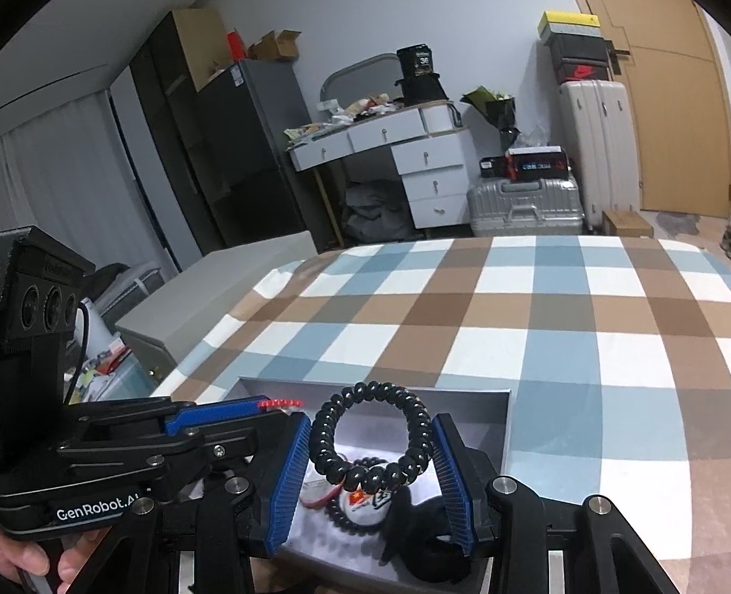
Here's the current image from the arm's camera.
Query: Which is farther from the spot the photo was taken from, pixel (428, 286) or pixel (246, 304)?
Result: Pixel (246, 304) is farther.
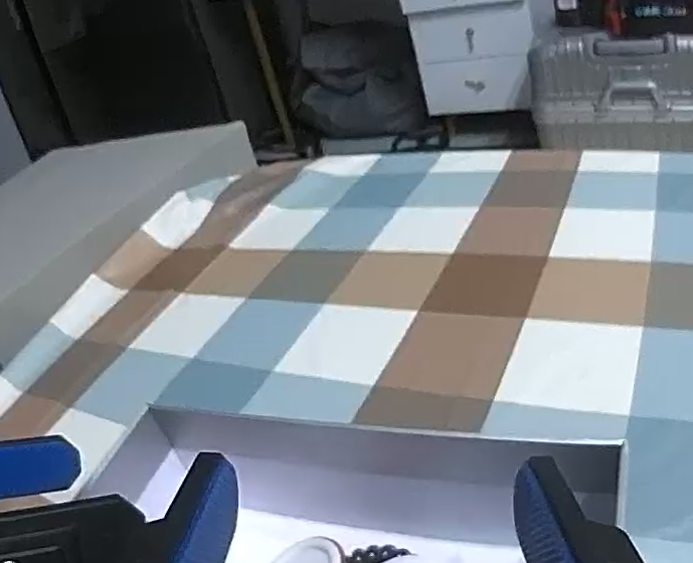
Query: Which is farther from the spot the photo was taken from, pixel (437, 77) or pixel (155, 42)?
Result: Pixel (155, 42) is farther.
